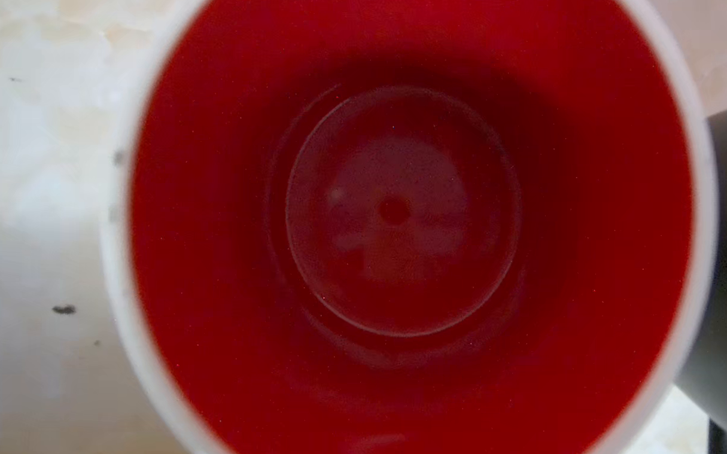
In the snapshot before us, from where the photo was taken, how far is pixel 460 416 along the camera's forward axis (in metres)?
0.080

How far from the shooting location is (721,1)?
0.126 meters

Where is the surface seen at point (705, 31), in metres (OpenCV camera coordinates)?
(0.127, -0.068, 0.127)

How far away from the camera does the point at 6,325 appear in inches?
6.15

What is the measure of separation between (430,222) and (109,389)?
4.76 inches

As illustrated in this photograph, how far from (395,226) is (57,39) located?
12.6 cm

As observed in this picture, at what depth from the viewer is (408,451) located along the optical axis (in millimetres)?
72

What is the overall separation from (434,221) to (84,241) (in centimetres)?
11.7

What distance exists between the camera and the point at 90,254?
0.499 feet

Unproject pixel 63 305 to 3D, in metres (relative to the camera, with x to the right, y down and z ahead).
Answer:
(-0.098, 0.024, 0.154)

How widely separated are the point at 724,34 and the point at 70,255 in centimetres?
24.3

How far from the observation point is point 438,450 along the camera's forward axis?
70mm

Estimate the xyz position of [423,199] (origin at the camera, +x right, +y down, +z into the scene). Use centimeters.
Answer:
(2.0, -0.9, 13.0)

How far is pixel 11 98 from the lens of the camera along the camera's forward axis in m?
0.150

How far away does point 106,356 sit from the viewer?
154 millimetres

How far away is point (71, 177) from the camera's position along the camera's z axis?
15.1cm

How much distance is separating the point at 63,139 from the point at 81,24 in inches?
1.43

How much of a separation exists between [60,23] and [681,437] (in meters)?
0.259
